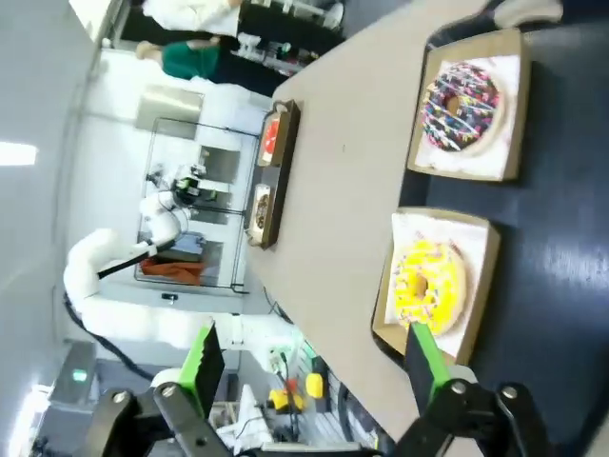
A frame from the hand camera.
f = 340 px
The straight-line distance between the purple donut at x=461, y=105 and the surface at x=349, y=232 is eleven inches.
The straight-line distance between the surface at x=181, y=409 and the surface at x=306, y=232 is twenty-four inches.
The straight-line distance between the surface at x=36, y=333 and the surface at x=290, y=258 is one hundred fifty-two inches.
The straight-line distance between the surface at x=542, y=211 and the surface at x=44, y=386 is one hundred eighty-five inches.
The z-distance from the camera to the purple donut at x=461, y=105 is eleven inches.
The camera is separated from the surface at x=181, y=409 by three inches.
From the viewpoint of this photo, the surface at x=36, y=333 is one hundred fifteen inches away.
